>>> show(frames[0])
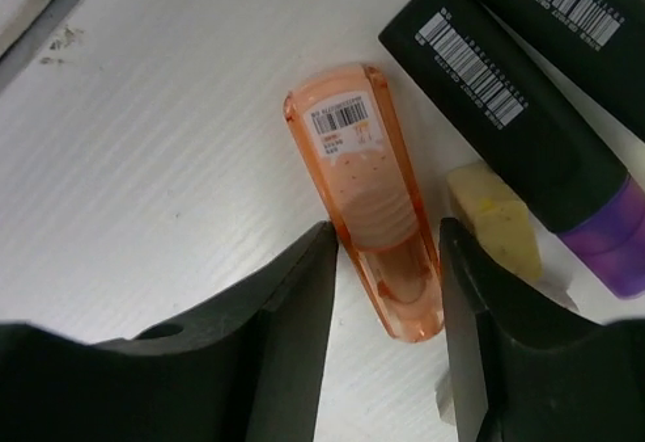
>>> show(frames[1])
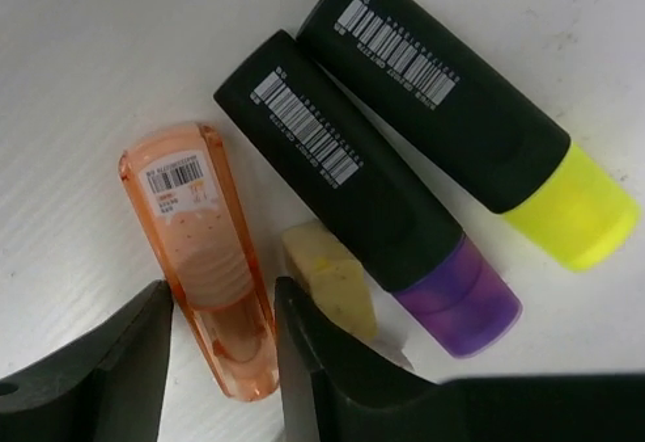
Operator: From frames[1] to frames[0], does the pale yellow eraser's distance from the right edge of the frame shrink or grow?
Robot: shrink
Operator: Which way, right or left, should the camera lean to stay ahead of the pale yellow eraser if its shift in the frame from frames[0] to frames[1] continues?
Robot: left
